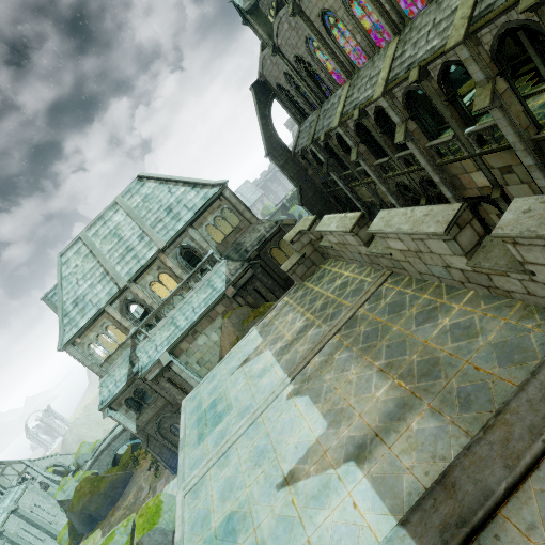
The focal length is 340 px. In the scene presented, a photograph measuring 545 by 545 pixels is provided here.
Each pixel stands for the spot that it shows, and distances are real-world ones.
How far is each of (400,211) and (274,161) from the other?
101 ft

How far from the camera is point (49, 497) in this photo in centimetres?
4369

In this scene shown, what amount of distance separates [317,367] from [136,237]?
23.9 m

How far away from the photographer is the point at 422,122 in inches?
937

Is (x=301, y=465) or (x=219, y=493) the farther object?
(x=219, y=493)

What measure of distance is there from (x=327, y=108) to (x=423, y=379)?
28.1 meters

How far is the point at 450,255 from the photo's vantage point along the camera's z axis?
664cm

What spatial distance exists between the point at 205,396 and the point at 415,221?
9.87m

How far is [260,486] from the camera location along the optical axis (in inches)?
288

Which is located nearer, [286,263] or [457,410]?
[457,410]

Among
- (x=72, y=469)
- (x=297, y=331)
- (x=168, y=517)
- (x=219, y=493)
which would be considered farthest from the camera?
(x=72, y=469)

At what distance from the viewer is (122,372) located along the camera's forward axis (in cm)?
2762

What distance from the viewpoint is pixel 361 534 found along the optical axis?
5079 mm

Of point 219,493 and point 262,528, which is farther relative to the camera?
point 219,493

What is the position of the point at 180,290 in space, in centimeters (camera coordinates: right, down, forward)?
(-722, 138, 2632)

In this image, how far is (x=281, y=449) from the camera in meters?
7.70

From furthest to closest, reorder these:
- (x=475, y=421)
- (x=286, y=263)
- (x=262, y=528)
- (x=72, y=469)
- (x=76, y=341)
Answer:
(x=72, y=469)
(x=76, y=341)
(x=286, y=263)
(x=262, y=528)
(x=475, y=421)

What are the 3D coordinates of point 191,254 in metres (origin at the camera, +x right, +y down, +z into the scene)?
(-9.84, -2.12, 41.12)

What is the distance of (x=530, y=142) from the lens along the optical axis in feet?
50.5

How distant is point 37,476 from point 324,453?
204 ft

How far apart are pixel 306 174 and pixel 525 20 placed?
1002 inches

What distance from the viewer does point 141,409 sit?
99.6 feet

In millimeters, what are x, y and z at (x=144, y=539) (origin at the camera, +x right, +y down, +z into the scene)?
(-6317, 13126, 16700)
